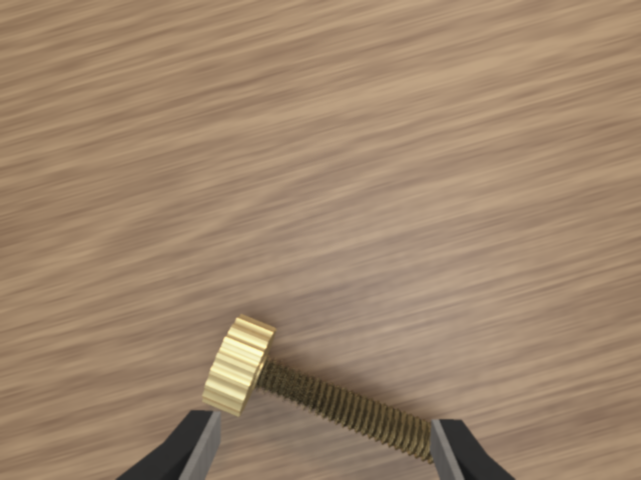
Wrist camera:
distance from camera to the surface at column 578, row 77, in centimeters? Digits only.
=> 28.8
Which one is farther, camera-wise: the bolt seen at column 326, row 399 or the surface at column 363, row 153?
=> surface at column 363, row 153
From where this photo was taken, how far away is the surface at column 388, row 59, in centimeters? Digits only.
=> 29.2
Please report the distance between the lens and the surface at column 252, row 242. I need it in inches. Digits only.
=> 11.2
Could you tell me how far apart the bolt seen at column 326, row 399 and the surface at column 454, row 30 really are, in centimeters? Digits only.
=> 22.2
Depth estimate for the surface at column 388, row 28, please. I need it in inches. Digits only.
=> 11.5
